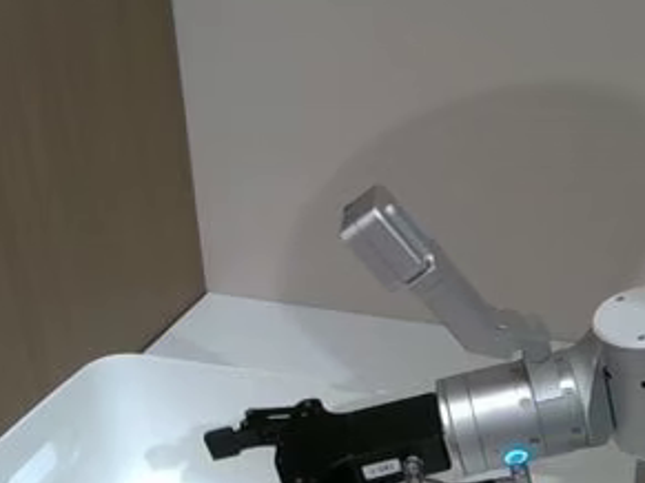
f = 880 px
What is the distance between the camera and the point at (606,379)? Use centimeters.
44.1
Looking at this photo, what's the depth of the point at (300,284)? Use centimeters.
93.8
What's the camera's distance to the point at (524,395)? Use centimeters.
45.1
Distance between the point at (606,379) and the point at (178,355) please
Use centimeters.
52.7
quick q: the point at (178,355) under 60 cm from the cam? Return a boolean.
false
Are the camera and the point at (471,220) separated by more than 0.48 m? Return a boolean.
true
